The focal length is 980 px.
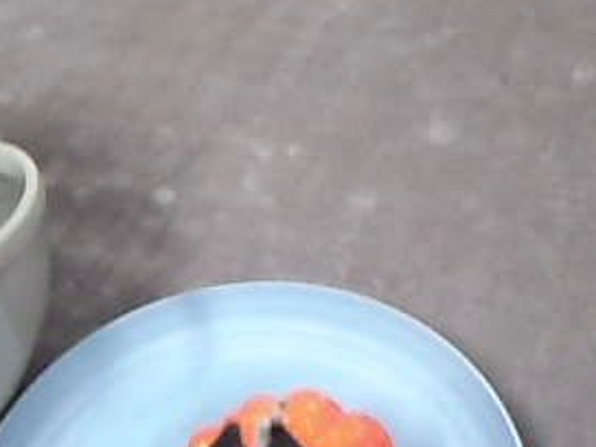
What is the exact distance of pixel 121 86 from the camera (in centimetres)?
56.9

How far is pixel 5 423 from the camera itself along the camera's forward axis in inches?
14.50

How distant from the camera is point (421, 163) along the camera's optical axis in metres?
0.497

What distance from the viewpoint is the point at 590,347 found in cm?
40.5

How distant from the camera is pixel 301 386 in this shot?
0.399 meters

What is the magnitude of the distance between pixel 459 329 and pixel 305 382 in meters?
0.070

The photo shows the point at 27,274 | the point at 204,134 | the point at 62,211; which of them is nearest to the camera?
the point at 27,274

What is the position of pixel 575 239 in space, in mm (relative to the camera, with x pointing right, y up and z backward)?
(124, -8, -449)

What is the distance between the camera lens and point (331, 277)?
0.446 meters

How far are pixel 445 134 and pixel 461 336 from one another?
13.3 cm

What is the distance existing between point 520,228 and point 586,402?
0.321ft

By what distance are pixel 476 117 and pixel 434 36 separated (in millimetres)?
78

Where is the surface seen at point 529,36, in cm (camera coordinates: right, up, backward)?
(12.9, 10.5, -56.5)

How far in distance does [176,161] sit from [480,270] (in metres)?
0.171

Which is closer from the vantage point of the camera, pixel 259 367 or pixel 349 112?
pixel 259 367

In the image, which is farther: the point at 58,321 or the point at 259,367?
the point at 58,321

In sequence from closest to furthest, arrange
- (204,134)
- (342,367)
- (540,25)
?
(342,367) < (204,134) < (540,25)

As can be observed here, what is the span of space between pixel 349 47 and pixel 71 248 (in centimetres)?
20.7

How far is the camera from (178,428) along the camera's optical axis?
39.0 cm

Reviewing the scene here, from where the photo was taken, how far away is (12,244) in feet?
1.006

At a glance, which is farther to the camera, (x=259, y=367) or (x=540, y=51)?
(x=540, y=51)

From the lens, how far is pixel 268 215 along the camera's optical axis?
18.84 inches

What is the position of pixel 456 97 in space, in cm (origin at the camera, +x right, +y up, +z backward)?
(8.4, 6.7, -53.1)
